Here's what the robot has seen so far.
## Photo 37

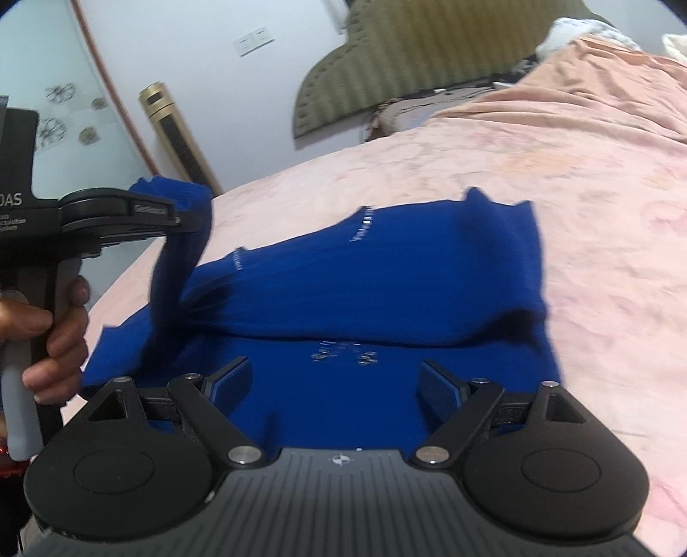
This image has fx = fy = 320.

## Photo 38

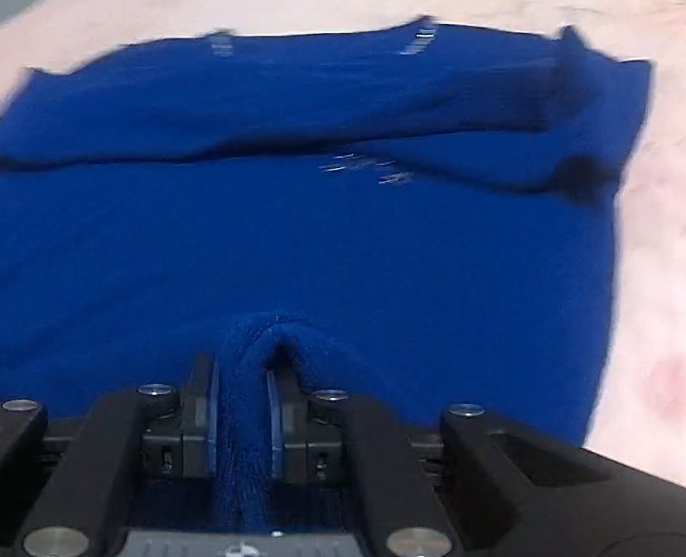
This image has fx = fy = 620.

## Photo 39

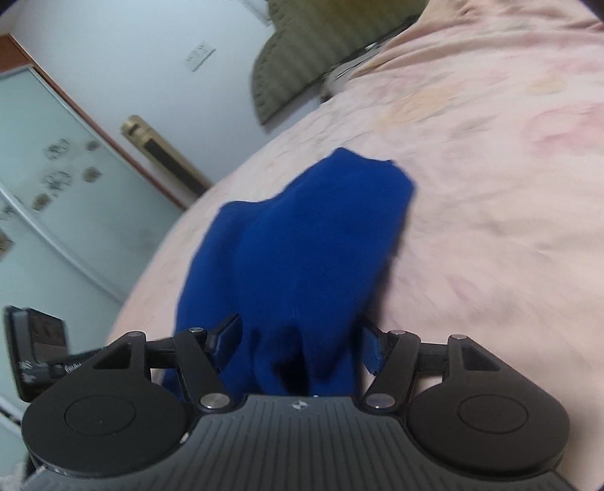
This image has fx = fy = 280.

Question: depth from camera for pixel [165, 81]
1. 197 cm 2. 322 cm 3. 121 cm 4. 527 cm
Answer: 3. 121 cm

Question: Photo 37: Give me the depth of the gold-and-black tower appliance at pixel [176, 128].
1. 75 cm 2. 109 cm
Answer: 2. 109 cm

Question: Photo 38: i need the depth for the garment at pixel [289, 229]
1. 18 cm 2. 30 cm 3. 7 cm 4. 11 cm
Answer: 2. 30 cm

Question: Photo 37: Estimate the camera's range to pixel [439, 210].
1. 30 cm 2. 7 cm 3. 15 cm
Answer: 1. 30 cm

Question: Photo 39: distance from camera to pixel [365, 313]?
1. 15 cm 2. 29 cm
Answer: 1. 15 cm

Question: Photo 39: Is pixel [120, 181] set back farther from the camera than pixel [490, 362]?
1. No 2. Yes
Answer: 2. Yes

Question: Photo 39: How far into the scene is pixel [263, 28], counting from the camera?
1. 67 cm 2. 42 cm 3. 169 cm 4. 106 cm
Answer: 4. 106 cm

